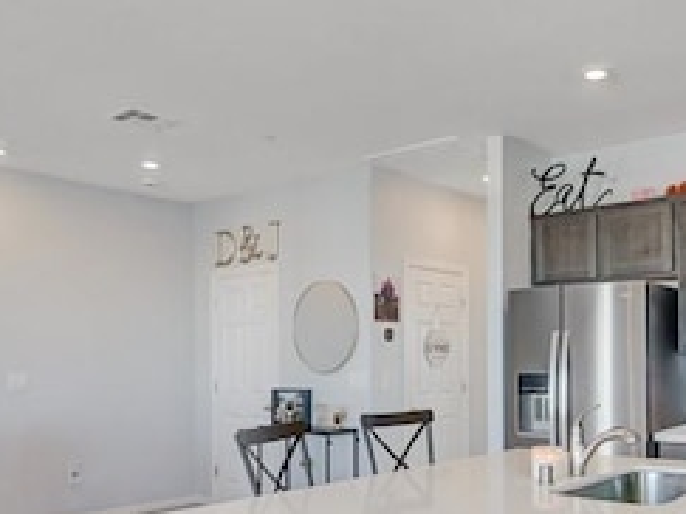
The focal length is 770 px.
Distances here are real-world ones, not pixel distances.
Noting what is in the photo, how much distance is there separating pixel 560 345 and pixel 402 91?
160 centimetres

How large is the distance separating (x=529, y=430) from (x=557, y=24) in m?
2.34

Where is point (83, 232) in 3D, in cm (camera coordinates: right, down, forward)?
(-199, -14, 659)

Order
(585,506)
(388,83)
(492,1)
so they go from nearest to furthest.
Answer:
(585,506), (492,1), (388,83)

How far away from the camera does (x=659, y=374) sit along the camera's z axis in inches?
155

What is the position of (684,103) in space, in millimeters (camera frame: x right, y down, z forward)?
(1865, -828, 4031)

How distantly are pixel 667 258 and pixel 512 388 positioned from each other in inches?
47.1

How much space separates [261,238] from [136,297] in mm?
1176

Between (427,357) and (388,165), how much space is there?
1.53 m

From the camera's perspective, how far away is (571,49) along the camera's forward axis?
345 centimetres

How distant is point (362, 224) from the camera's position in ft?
19.1

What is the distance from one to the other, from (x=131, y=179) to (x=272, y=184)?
1.06 meters

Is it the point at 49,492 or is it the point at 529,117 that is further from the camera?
the point at 49,492

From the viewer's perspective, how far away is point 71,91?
4410mm

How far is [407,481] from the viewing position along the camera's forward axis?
2.41 meters

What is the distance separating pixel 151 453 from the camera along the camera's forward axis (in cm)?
676

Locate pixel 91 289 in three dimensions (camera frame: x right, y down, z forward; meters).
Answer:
(-1.94, 0.31, 6.58)

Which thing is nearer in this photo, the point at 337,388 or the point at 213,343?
the point at 337,388

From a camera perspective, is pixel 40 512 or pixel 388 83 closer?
pixel 388 83

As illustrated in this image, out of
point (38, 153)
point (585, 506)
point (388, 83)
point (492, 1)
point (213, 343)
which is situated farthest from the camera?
point (213, 343)

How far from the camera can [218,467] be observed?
6749 mm

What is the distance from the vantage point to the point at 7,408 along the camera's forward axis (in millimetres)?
5984

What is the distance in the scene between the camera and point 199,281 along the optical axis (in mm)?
7238
